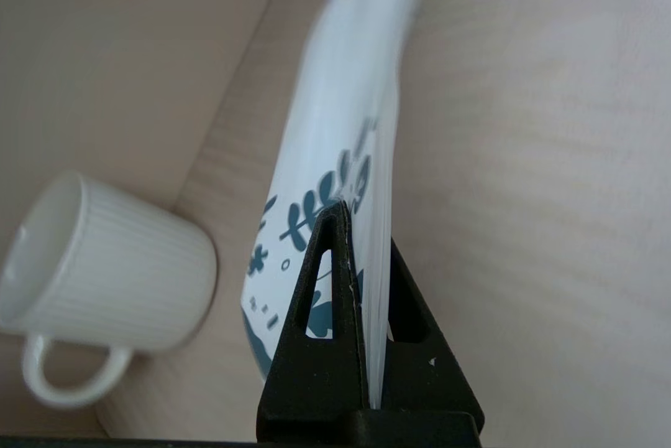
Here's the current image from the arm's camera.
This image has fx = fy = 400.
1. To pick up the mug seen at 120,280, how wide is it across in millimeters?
116
